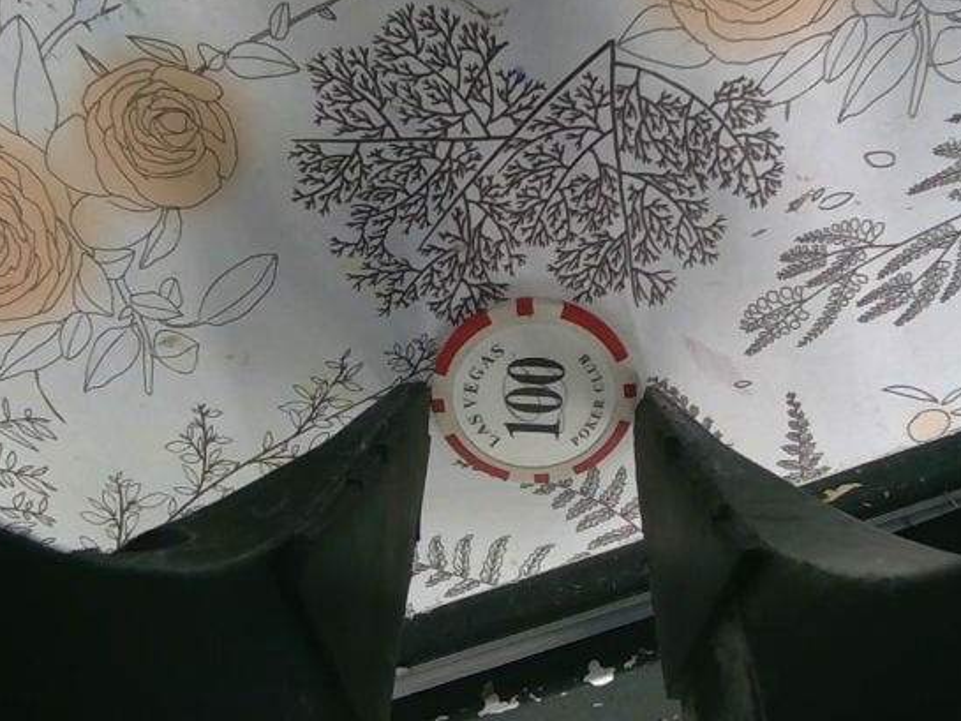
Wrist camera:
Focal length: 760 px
Distance from the fingertips to the red-and-white chip: 6 mm.
